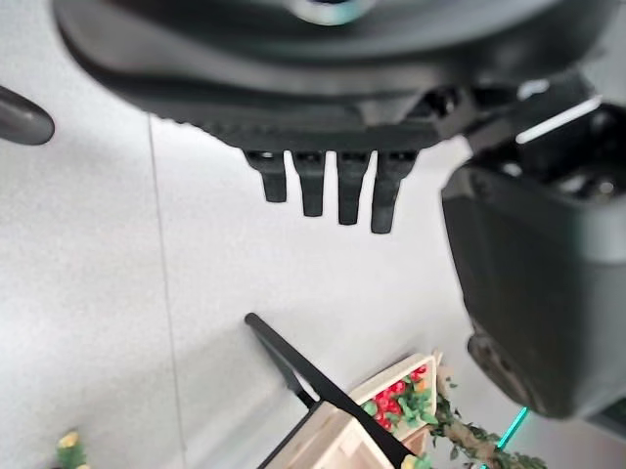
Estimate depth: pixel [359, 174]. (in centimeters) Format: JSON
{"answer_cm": 11.0}
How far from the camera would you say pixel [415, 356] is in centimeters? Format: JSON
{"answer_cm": 116.8}
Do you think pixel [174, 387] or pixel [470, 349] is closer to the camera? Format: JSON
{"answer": "pixel [470, 349]"}
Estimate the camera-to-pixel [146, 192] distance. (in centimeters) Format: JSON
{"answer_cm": 52.1}
